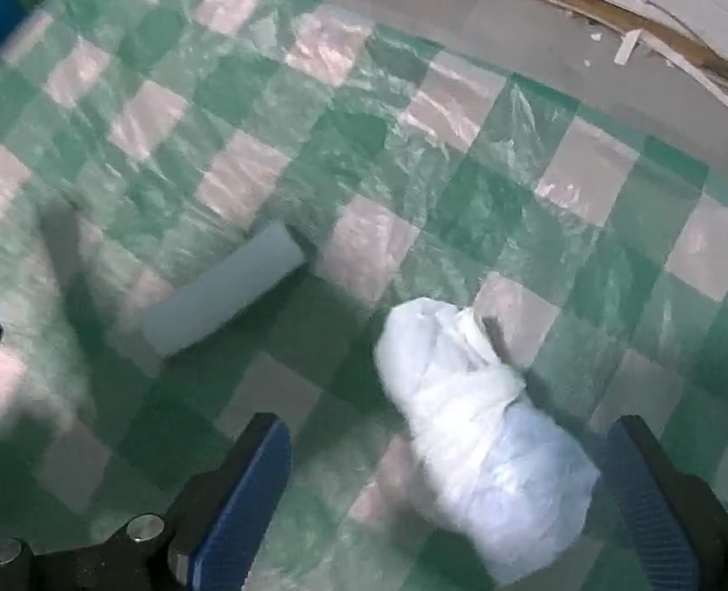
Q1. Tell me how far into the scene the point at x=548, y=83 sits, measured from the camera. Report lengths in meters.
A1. 0.635 meters or so.

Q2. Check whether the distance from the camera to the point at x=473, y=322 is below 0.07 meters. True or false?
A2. false

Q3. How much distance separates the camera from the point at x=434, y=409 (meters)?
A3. Its depth is about 0.151 meters.

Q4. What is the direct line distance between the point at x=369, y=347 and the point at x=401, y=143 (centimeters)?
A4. 8.0 centimeters or so.

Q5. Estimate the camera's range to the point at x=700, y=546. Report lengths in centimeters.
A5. The depth is 6.2 centimeters.

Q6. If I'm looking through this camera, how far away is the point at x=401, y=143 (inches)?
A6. Maybe 7.9 inches.

